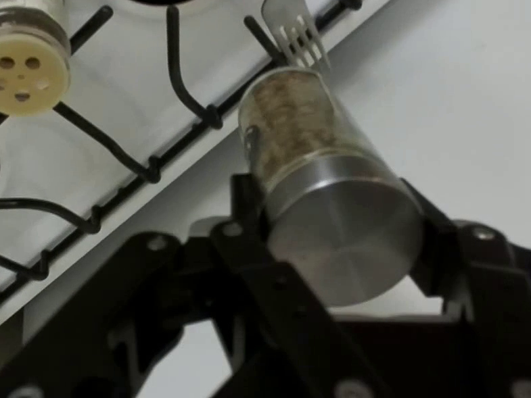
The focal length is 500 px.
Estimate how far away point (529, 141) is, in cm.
35.6
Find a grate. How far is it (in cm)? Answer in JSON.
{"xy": [174, 54], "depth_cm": 28.3}
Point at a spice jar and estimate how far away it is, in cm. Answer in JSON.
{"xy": [320, 175], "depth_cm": 13.1}
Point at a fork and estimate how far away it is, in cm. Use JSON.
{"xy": [286, 7], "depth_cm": 29.5}
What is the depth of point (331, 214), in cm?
13.2
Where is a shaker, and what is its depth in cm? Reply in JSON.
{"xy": [19, 26], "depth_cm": 20.7}
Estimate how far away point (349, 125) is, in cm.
15.8
